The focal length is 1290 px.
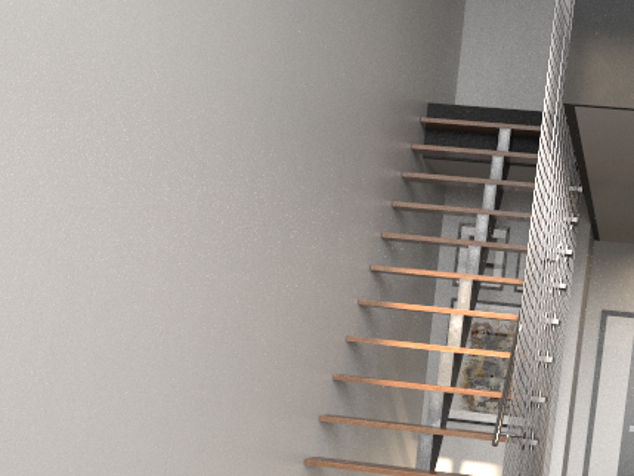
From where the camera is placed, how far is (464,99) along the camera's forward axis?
1064 centimetres

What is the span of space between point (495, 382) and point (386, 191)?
107 inches

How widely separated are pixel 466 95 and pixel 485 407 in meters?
2.48

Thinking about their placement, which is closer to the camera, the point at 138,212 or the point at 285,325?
the point at 138,212

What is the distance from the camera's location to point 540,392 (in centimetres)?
700

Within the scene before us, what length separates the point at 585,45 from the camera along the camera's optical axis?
5845 millimetres

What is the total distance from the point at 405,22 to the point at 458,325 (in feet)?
6.60

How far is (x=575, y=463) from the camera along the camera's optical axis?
37.0 feet

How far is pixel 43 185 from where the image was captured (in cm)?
363

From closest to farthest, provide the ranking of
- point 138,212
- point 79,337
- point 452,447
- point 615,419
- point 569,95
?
1. point 79,337
2. point 138,212
3. point 569,95
4. point 452,447
5. point 615,419

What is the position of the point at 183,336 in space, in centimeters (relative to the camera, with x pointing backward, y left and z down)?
(-477, 48, 36)

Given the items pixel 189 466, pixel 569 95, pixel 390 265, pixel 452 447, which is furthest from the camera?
pixel 452 447

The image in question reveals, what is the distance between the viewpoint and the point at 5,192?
3.42 metres

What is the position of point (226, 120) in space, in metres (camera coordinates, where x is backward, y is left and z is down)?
(-5.10, 0.33, -0.43)

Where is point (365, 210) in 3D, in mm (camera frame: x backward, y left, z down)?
(-7673, -286, -150)

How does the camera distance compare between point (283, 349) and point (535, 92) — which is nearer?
point (283, 349)

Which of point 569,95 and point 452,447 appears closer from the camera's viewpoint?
point 569,95

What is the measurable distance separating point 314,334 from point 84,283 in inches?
113

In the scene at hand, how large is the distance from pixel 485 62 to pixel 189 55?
627 cm

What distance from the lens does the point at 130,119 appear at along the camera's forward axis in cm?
419

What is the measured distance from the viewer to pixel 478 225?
8.27 meters

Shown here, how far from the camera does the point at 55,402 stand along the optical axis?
3.75 m

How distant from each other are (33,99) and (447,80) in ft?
22.6
